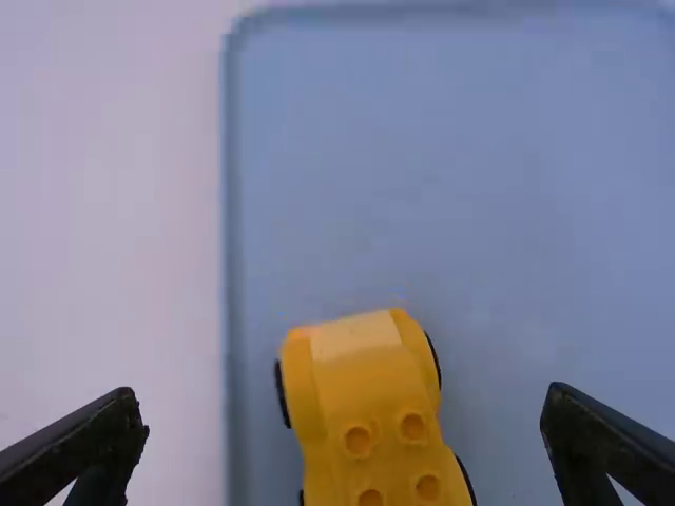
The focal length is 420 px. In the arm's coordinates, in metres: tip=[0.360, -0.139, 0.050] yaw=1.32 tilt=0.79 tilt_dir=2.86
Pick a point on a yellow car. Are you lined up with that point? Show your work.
Yellow car: at (360, 376)
Spot straight below the gripper: (339, 407)
Gap right in the image ≈ 0.006 m
Gap up in the image ≈ 0.009 m
Image right, in the arm's axes = (cos(yaw), sin(yaw)) = (cos(1.32), sin(1.32)) = (0.248, 0.969)
Image up, in the arm's axes = (-sin(yaw), cos(yaw)) = (-0.969, 0.248)
Move = gap right × image right + gap up × image up = 0.006 × (0.248, 0.969) + 0.009 × (-0.969, 0.248) = (-0.007, 0.008) m
New position = tip + move = (0.360, -0.139) + (-0.007, 0.008) = (0.353, -0.131) m
Distance to move = √((-0.007)² + 0.008²) = 0.011 m
Lined up (within 0.02 m)? 0.011 < 0.02, so yes
